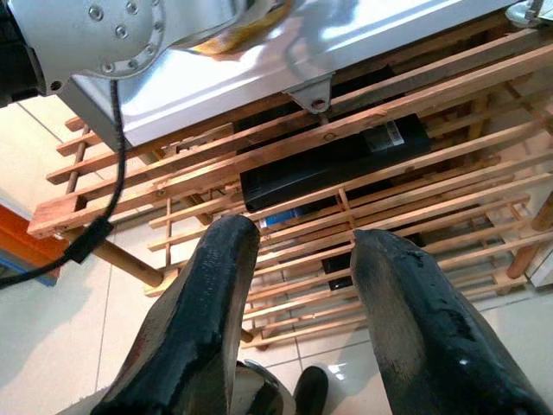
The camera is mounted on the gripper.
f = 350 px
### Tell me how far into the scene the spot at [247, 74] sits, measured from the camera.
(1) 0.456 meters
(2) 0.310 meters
(2) 0.310 meters

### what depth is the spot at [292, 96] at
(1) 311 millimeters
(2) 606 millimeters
(1) 311 millimeters

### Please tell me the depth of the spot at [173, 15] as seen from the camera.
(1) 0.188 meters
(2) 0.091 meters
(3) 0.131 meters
(1) 0.188 meters

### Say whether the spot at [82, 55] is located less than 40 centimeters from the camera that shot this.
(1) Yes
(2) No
(1) Yes

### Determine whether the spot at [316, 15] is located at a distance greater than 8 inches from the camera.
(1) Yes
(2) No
(1) Yes

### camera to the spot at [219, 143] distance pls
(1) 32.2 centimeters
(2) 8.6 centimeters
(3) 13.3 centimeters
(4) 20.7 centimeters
(1) 32.2 centimeters

